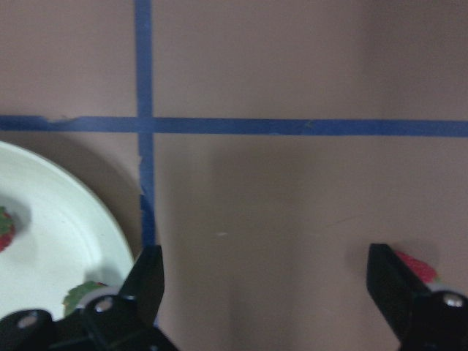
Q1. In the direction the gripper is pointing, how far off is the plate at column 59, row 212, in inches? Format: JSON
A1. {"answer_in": 2.3}

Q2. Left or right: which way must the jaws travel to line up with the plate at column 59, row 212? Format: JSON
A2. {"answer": "left"}

